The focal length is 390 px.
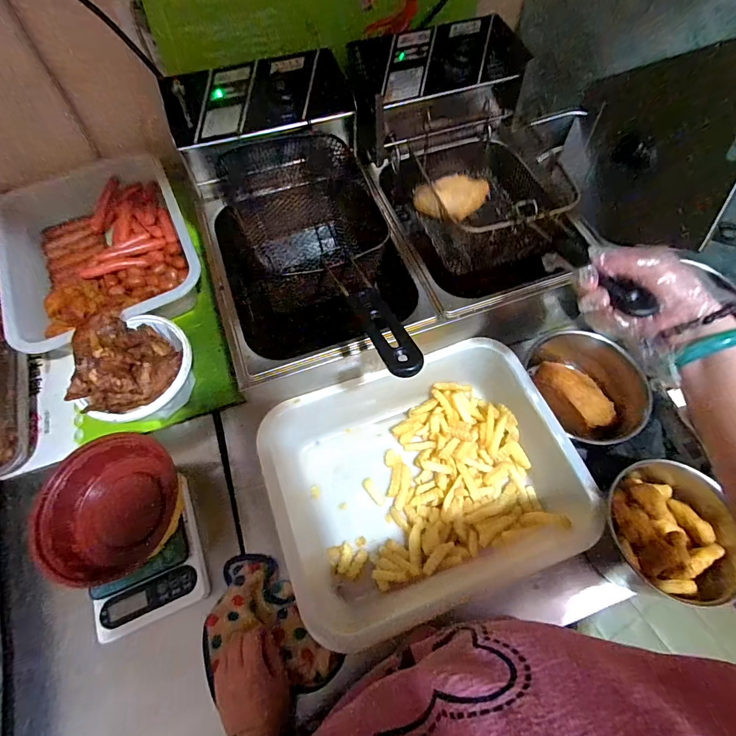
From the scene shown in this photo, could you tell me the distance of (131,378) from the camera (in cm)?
52.4

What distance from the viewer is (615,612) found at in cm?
70.5

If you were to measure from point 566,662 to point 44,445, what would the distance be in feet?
2.355

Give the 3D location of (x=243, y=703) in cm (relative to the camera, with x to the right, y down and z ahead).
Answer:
(-13.8, 37.3, 43.4)

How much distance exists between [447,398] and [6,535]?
637mm

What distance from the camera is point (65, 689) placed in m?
0.479

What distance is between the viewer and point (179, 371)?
0.562 metres

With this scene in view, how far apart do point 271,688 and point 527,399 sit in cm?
47.1

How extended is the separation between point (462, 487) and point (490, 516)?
0.052m

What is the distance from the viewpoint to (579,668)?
216 mm

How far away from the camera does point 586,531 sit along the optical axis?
0.473 meters

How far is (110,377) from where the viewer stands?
505 mm

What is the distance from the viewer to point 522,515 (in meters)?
0.537

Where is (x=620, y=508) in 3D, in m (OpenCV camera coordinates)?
(0.322, 0.179, 0.498)

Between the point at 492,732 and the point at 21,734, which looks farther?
the point at 21,734

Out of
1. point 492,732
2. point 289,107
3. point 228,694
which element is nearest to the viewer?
point 492,732

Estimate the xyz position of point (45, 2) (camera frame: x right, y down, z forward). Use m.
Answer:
(-0.497, -0.563, 0.601)

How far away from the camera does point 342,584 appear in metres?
0.507

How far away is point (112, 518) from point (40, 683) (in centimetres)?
20.0

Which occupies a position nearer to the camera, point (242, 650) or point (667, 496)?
point (242, 650)

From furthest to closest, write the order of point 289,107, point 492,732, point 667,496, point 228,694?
point 289,107 → point 667,496 → point 228,694 → point 492,732

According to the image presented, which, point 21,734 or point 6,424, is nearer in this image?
point 21,734

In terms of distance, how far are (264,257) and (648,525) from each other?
648 mm
